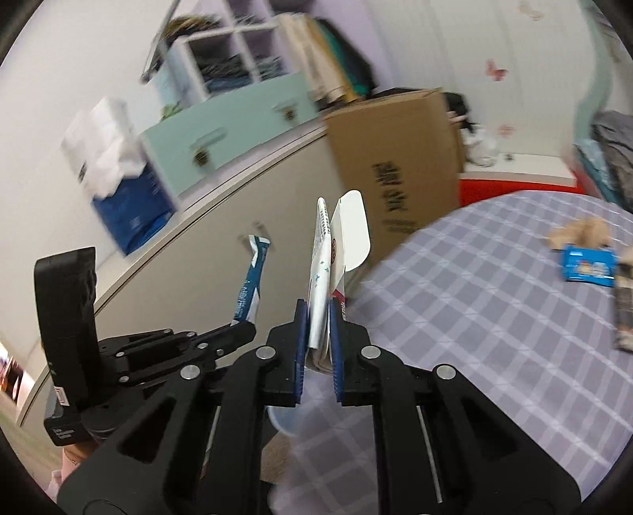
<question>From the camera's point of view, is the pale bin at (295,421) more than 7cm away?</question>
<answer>Yes</answer>
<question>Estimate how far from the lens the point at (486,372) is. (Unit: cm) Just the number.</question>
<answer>13.7</answer>
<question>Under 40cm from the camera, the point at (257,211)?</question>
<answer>No</answer>
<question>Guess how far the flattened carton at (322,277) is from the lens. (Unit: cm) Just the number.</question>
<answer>12.8</answer>
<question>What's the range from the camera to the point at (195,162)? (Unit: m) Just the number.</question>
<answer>0.665</answer>
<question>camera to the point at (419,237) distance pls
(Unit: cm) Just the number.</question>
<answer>29.9</answer>
